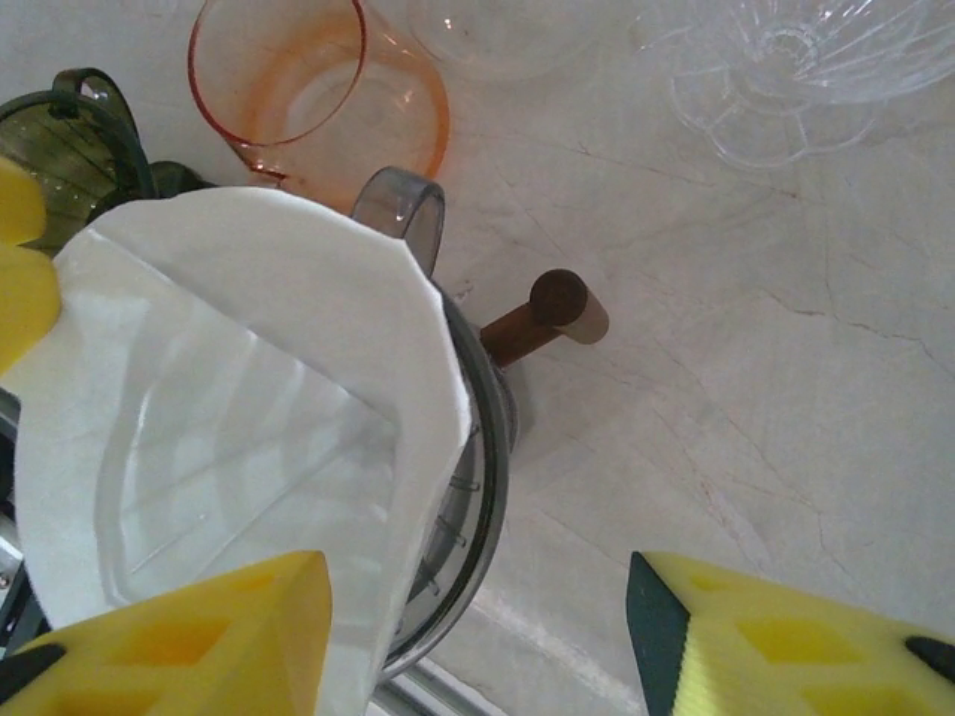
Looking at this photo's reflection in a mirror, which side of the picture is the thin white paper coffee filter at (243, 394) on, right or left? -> right
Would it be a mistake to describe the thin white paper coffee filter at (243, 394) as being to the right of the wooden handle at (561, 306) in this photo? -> yes
